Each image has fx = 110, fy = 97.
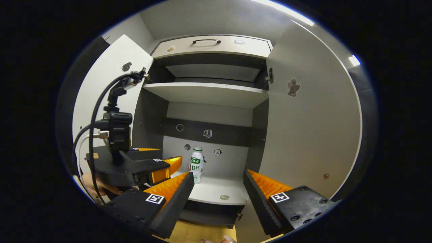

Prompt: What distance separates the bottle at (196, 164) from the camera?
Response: About 433 millimetres.

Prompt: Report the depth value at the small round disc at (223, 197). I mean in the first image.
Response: About 337 millimetres.

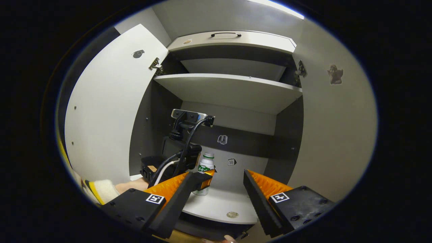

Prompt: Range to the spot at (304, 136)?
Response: About 167 millimetres.

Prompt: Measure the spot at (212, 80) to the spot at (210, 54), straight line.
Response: About 167 millimetres.

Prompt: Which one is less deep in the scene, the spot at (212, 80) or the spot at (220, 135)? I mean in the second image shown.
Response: The spot at (212, 80).

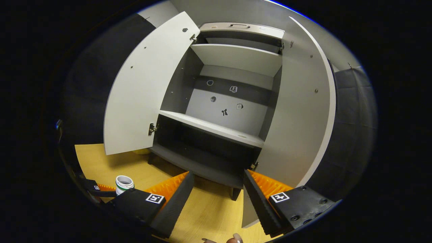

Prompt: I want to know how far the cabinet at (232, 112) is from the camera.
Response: About 639 millimetres.

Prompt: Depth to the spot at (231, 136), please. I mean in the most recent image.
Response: About 392 millimetres.

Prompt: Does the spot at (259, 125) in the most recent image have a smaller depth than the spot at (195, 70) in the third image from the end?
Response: No.

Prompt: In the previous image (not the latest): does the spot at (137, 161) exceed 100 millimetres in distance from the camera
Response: Yes.

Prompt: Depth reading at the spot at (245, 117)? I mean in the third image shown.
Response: About 623 millimetres.

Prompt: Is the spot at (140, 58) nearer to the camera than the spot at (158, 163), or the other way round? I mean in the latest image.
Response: The spot at (140, 58).

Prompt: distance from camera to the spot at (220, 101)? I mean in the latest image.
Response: About 654 millimetres.

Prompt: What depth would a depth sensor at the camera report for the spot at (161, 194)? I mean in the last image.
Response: About 74 millimetres.

